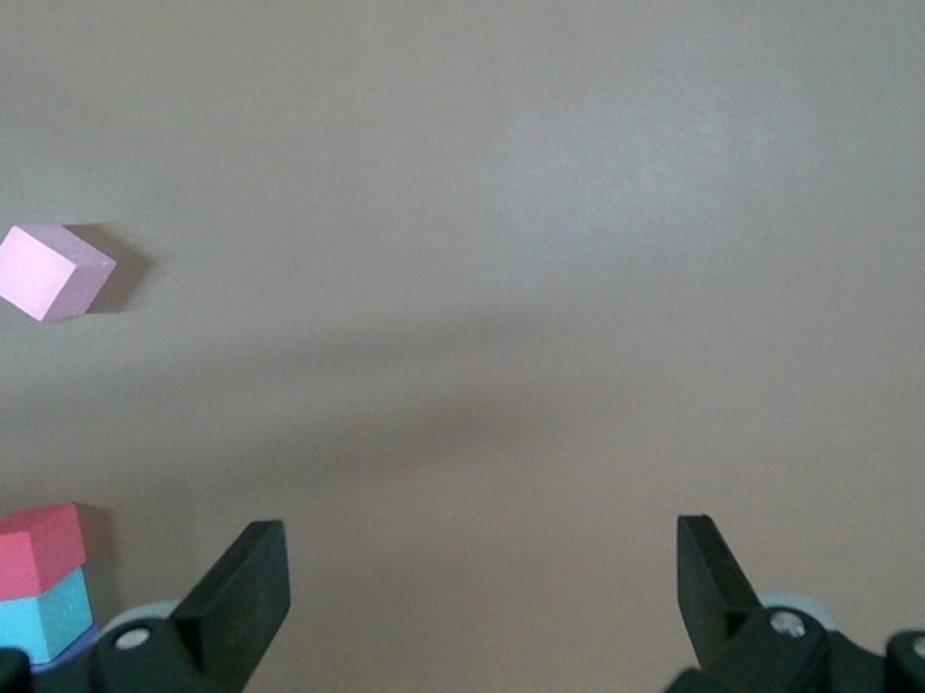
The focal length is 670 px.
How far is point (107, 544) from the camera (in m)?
0.637
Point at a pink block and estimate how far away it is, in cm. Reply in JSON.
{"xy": [45, 271], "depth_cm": 56.0}
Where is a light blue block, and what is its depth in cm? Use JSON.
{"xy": [40, 625], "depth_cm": 58.0}
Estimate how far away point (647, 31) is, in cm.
60.6
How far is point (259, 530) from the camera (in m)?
0.138
